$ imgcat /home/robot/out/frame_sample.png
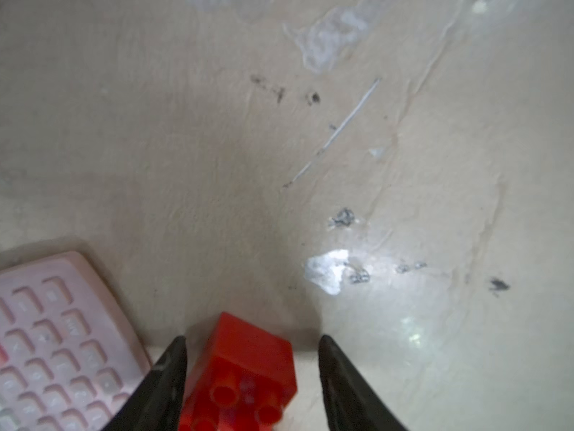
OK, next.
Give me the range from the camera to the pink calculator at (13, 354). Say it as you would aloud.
Three inches
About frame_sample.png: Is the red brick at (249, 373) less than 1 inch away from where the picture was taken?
No
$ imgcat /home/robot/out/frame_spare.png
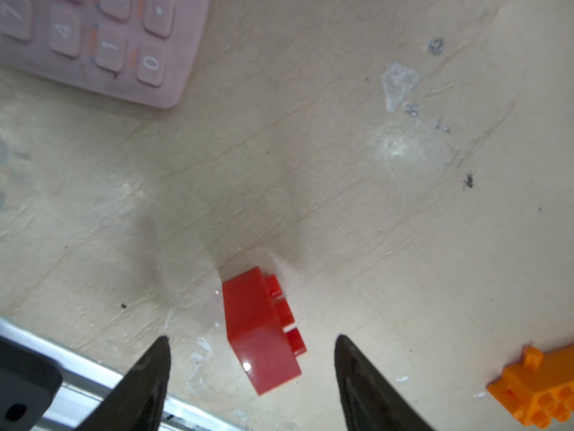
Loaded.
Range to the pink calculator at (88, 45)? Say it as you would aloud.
Two inches
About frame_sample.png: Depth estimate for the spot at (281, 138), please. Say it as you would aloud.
Three inches
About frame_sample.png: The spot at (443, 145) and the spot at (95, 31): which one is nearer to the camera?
The spot at (95, 31)
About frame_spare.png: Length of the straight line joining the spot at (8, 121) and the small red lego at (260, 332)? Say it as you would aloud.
Four inches
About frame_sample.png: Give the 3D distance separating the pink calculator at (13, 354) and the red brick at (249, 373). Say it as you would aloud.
Three inches
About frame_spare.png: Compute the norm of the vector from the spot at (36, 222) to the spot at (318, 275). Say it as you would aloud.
Five inches
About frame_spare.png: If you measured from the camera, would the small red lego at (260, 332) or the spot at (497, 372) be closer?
The small red lego at (260, 332)
